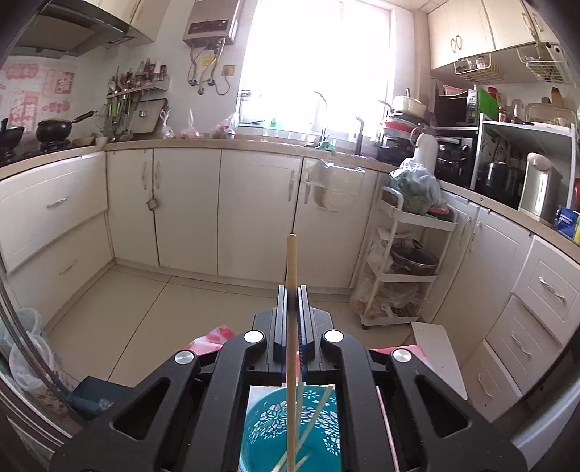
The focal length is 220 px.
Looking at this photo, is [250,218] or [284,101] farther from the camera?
[284,101]

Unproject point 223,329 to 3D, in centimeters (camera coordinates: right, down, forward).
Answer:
(-17.5, 25.3, 54.6)

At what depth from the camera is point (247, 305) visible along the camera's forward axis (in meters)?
1.101

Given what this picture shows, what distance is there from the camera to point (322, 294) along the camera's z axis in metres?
1.246

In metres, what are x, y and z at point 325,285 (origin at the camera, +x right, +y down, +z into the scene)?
(0.206, 0.281, 1.217)

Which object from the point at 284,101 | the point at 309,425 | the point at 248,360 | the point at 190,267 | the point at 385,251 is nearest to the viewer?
the point at 248,360

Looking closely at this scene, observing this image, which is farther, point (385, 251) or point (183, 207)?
point (183, 207)

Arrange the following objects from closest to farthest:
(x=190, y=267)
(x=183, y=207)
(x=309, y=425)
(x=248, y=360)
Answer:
(x=248, y=360) < (x=309, y=425) < (x=183, y=207) < (x=190, y=267)

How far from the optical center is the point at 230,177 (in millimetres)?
973

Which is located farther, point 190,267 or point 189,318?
point 190,267

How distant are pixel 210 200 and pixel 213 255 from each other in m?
0.292

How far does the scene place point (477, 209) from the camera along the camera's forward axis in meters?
0.700

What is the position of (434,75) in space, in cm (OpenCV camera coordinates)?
(112.0, -123.0, 109.2)

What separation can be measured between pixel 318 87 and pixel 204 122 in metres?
0.826

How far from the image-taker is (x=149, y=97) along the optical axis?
117.3 cm

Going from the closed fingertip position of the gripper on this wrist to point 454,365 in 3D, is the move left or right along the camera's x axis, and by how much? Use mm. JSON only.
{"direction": "right", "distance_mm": 560}

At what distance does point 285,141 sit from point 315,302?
1.039 metres

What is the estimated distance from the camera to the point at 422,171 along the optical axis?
0.739 metres

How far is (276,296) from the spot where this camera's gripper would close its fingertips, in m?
1.112

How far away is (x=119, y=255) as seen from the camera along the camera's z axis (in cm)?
111.1

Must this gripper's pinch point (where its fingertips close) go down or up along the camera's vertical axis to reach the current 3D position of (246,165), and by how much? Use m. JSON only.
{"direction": "up", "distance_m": 0.349}

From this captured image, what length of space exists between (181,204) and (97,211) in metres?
0.535

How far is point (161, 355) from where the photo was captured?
2.315 ft

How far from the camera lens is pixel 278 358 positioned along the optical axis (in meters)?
0.071

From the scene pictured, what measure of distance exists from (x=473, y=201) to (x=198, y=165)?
126.7 cm

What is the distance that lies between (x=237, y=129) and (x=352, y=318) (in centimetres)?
138.1

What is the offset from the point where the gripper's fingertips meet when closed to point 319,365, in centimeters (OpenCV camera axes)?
(1.1, 1.0, -6.3)
